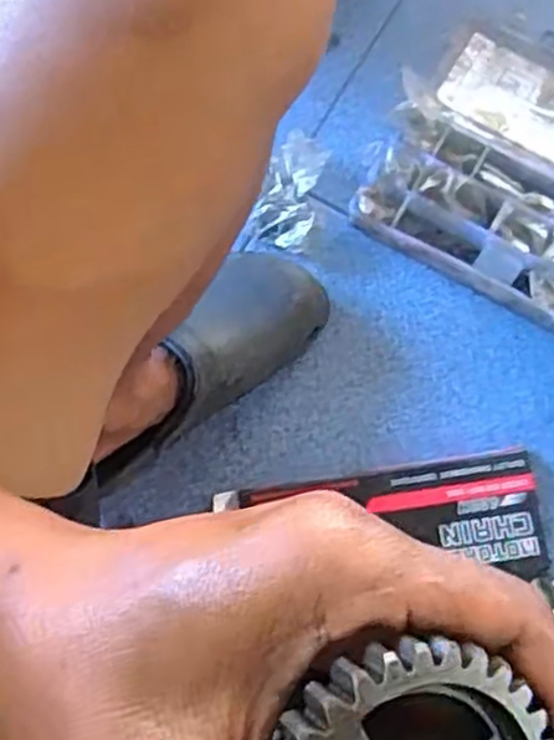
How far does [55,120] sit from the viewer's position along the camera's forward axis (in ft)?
0.768

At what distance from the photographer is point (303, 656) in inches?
6.19

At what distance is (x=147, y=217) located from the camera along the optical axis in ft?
0.838

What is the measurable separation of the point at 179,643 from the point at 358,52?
67.5cm

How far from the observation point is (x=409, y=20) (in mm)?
736

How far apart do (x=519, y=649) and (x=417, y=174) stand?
1.824ft

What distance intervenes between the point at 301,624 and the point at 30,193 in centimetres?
15.3

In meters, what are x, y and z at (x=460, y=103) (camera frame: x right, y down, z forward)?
(0.162, -0.235, 0.704)

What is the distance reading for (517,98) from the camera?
0.707m

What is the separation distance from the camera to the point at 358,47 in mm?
733

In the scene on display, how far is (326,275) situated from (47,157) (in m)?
0.468

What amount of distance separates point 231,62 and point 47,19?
0.052 meters

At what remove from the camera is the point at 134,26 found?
0.729 feet

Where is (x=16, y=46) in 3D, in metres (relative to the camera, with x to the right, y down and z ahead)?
(-0.074, -0.092, 0.231)

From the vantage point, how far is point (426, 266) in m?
0.692

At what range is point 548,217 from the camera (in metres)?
0.663

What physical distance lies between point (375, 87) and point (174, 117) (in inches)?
20.90

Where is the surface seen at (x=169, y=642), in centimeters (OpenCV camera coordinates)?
(-2.0, 5.0, 15.9)

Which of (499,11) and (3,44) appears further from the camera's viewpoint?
(499,11)
